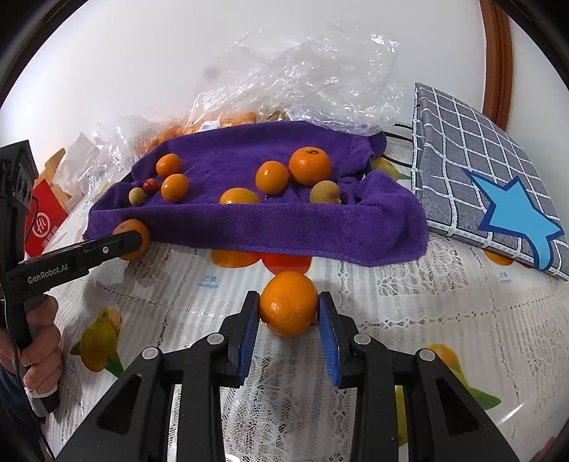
If this photo were mirrored left-to-right, would the smaller orange at pixel 271,178 then appear to the right of the oval orange fruit at pixel 174,186?
Answer:
no
Which side of the photo, bottom or top, should a crop start from so that the oval orange fruit at pixel 174,186 disappears before the large orange at pixel 289,299?
Answer:
top
If the oval orange fruit at pixel 174,186 and the smaller orange at pixel 271,178 were accidentally swapped, on which side of the oval orange fruit at pixel 174,186 would the smaller orange at pixel 271,178 then be, left or right?
Answer:
left
Reading the picture as a north-up map, is the large orange at pixel 289,299 further north than the oval orange fruit at pixel 174,186?
Answer:
no
